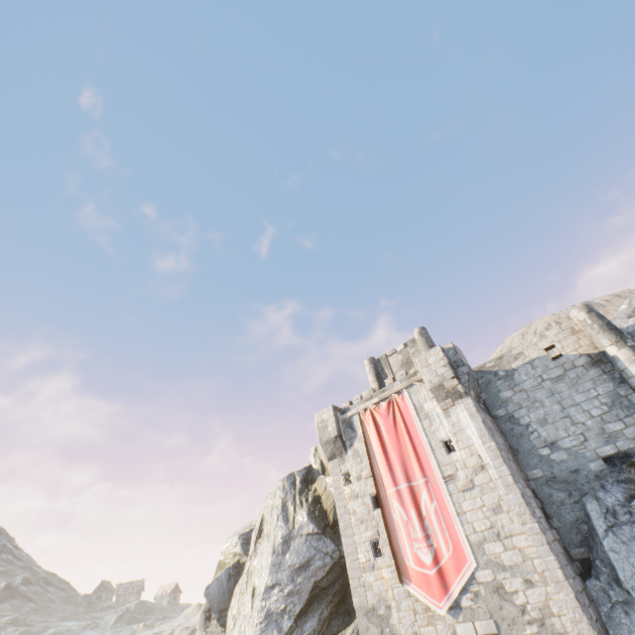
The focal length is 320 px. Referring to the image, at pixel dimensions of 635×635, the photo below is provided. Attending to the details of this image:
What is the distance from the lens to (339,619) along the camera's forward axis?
1652cm

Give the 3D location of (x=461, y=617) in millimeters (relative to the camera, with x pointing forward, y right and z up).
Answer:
(12047, 5478, -11388)

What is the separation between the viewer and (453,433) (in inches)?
587

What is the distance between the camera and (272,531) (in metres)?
20.2

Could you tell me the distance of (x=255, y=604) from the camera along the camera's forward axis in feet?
59.1

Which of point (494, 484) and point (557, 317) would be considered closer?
point (494, 484)

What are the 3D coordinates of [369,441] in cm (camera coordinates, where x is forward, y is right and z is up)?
(1750, 287, -681)

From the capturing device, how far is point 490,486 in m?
13.1

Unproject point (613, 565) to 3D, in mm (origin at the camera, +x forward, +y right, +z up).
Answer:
(11242, 10487, -8765)

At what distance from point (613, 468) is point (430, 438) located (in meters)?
7.16

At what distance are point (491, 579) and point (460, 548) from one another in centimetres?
130

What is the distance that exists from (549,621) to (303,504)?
1332 cm

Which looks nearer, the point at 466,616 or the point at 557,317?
the point at 466,616

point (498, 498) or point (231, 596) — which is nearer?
point (498, 498)

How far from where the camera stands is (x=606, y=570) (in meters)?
11.5

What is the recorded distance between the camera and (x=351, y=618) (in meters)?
16.3

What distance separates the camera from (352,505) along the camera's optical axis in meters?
16.7

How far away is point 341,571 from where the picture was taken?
17.5 m

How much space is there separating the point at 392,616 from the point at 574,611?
6901 mm

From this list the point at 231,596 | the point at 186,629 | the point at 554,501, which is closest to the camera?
the point at 554,501

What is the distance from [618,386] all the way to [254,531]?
24534 millimetres

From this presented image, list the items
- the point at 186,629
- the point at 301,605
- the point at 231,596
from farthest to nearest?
the point at 186,629 → the point at 231,596 → the point at 301,605

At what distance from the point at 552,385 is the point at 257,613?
64.2ft
